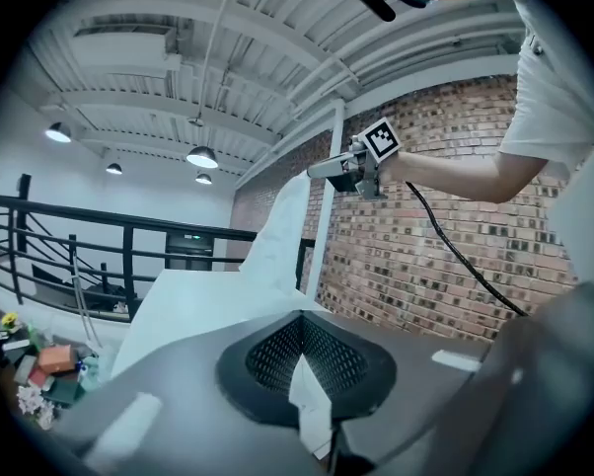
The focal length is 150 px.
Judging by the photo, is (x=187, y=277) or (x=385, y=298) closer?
(x=187, y=277)

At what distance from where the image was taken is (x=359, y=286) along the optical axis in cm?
111.4

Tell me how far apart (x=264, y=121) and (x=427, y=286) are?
11.166ft

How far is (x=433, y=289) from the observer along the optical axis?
67.8cm

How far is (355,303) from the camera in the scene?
1118 mm

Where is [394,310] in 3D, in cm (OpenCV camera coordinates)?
(66.9, 50.6, 86.1)

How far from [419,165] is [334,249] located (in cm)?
119.4

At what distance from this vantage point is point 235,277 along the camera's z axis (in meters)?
0.730

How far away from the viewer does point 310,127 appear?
1.861 m

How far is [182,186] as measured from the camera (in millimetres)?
4403

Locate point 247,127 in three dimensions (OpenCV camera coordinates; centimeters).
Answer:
(-97.5, -211.8, 243.7)

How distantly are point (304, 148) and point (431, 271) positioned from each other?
2137 millimetres

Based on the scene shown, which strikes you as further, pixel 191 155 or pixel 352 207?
pixel 191 155

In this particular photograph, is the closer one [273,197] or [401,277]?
[401,277]

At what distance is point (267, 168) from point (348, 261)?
2827 mm

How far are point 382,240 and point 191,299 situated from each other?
3.793ft

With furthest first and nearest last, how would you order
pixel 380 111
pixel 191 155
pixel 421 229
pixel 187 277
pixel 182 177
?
1. pixel 182 177
2. pixel 191 155
3. pixel 380 111
4. pixel 421 229
5. pixel 187 277

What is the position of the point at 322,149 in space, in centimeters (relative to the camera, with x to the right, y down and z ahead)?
(30.7, -110.3, 168.7)

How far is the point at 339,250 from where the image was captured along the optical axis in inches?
52.02

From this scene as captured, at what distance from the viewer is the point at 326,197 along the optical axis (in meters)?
1.296

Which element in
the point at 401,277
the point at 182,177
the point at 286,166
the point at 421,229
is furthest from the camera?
the point at 182,177

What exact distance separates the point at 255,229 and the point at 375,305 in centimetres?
281.1

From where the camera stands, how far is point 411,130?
821 millimetres
